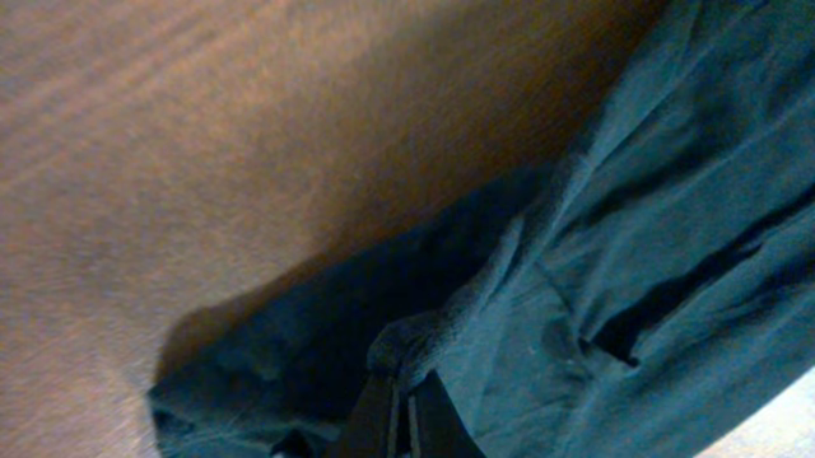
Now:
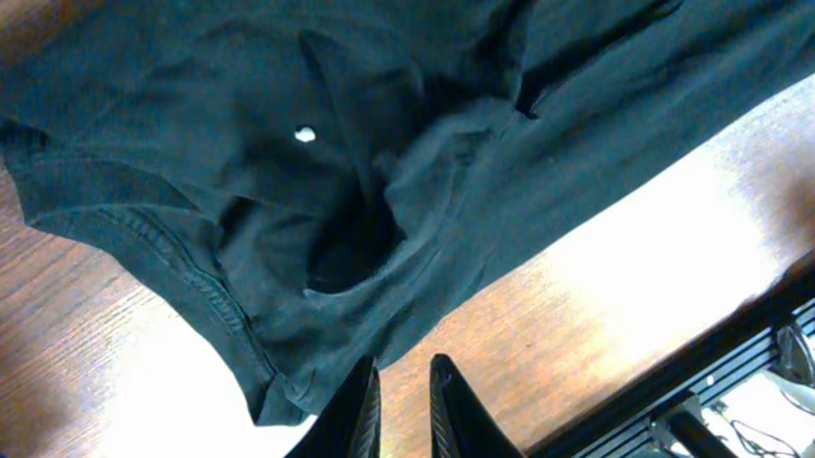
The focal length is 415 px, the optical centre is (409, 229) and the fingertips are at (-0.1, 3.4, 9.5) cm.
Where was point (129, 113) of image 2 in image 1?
[271, 402]
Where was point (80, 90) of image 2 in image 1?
[229, 385]
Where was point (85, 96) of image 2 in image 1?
[235, 390]
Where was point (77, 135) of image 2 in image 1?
[225, 425]
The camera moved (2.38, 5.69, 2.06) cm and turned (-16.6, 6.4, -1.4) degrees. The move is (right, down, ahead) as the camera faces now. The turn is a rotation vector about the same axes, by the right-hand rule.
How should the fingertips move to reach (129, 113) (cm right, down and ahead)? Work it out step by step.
Match in image 1: (271, 402)
Lens distortion: small
Without the rotation = (271, 402) rotated by (16.6, -6.4, 1.4) degrees = (227, 273)
Parallax in y = 273 − 113 = 160 px
Pixels from centre = 273 − 229 = 44 px
Depth = (focal length × move down − pixels from centre × move ahead) / parallax = (415 × 5.69 − 44 × 2.06) / 160 = (2361.35 − 90.64) / 160 = 2270.71 / 160 = 14.2 cm
Right of the camera = (x − centre x) × depth / focal length = (129 − 409) × 14.2 / 415 = -9.6 cm
Down from the camera = (y − centre y) × depth / focal length = (113 − 229) × 14.2 / 415 = -4.0 cm
Offset = (right, down, depth) − fingertips = (-9.6, -4.0, 14.2) − (-0.1, 3.4, 9.5) = (-9.5, -7.4, 4.7) cm
Between the fingers? no
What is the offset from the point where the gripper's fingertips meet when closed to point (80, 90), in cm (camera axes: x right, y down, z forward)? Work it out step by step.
Match in image 1: (229, 385)
Lens distortion: small
Without the rotation = (229, 385) rotated by (16.6, -6.4, 1.4) degrees = (182, 258)
Parallax in y = 258 − 90 = 168 px
Pixels from centre = 258 − 229 = 29 px
Depth = (focal length × move down − pixels from centre × move ahead) / parallax = (415 × 5.69 − 29 × 2.06) / 168 = (2361.35 − 59.74) / 168 = 2301.61 / 168 = 13.7 cm
Right of the camera ≈ -11.0 cm
Down from the camera ≈ -4.7 cm
Offset = (right, down, depth) − fingertips = (-11.0, -4.7, 13.7) − (-0.1, 3.4, 9.5) = (-10.9, -8.1, 4.2) cm
Between the fingers? no
